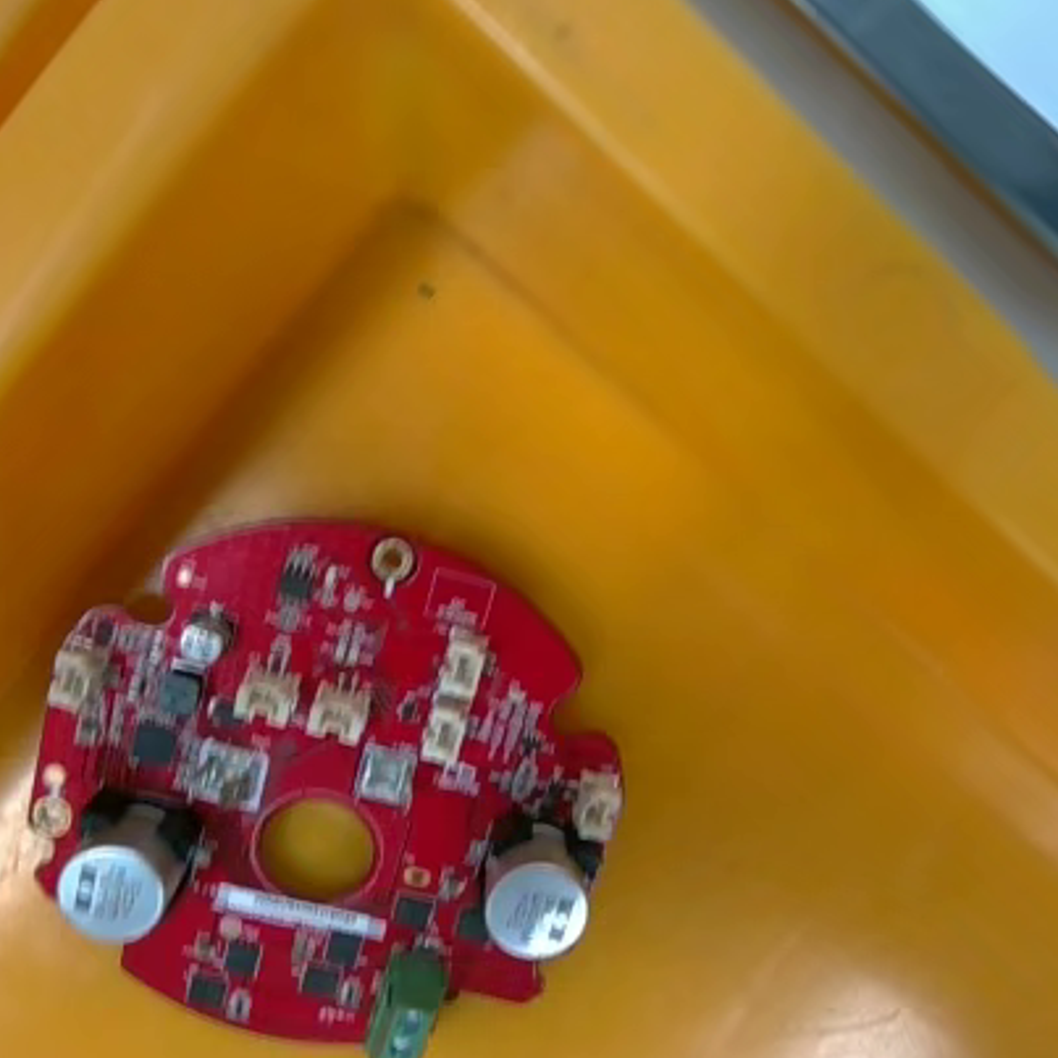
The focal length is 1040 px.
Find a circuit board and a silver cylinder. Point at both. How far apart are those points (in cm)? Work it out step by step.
Circuit board: pixel (434, 704), depth ≈ 15.7 cm
Silver cylinder: pixel (536, 896), depth ≈ 15.4 cm
Gap in the image plane ≈ 3.2 cm
Depth gap = 15.7 − 15.4 = 0.3 cm
Distance = √(gap in the image plane² + depth gap²) = √(3.2² + 0.3²) = 3.2 cm
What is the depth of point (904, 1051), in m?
0.191
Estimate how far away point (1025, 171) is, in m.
0.163
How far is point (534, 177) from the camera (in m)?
0.121
